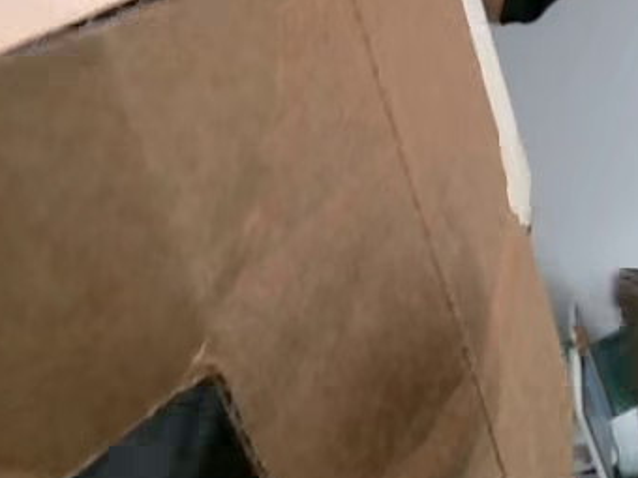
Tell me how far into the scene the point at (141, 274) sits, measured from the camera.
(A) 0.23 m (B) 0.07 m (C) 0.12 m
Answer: (B)
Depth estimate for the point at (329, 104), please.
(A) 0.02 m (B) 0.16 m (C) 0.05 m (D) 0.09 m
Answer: (D)
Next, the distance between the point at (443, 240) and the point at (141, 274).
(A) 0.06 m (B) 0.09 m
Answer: (A)
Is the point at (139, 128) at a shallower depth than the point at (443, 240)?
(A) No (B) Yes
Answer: (B)
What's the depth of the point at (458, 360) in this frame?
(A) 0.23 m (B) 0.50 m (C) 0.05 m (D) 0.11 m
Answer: (D)
